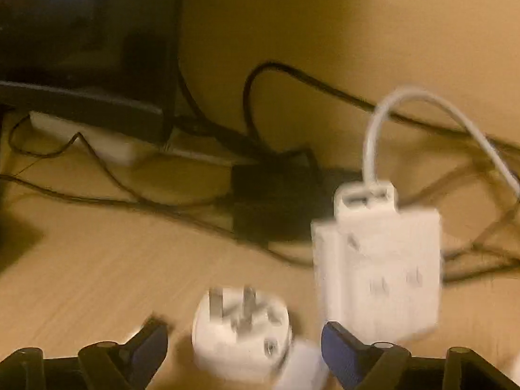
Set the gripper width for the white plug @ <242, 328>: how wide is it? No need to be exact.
~2 inches.

